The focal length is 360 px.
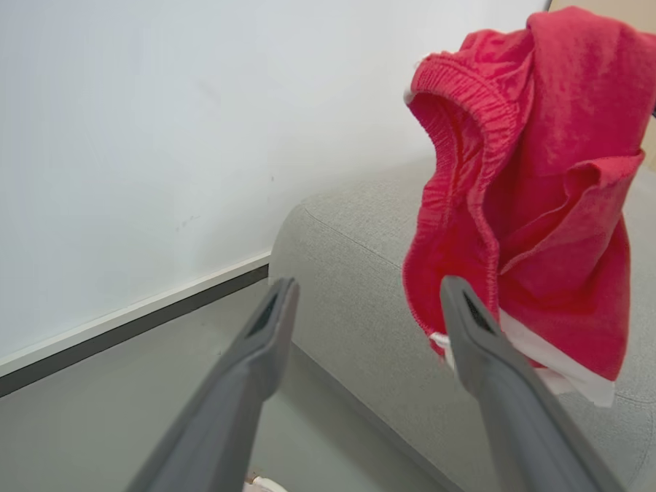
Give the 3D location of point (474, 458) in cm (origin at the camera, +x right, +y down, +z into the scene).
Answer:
(17.1, 25.0, 39.0)

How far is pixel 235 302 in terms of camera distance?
0.828 meters

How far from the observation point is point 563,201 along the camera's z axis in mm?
166

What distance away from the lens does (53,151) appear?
0.502m

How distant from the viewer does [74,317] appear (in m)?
0.622

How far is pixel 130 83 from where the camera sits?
0.528 meters

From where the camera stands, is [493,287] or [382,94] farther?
[382,94]

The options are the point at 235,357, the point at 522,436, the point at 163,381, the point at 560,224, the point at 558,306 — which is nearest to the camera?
the point at 522,436

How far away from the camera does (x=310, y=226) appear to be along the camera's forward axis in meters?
0.526

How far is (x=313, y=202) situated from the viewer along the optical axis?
552 millimetres

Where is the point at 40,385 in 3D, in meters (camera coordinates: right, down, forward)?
(-0.476, 0.232, 0.608)

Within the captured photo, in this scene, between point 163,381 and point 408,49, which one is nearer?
point 163,381

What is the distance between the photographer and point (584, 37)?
0.499 feet

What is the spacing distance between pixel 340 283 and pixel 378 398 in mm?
169

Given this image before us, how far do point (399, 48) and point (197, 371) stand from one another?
0.855 meters

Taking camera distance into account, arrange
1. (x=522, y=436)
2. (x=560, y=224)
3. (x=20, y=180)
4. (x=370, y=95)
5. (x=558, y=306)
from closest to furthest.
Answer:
(x=522, y=436) < (x=560, y=224) < (x=558, y=306) < (x=20, y=180) < (x=370, y=95)

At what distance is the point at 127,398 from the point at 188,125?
1.525 feet

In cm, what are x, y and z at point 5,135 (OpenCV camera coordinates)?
(-39.4, -13.5, 46.0)

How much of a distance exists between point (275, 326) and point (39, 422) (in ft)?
2.232

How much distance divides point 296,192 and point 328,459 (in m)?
0.561

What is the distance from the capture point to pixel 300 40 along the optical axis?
681mm

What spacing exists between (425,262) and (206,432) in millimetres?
172

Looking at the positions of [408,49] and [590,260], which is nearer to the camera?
[590,260]
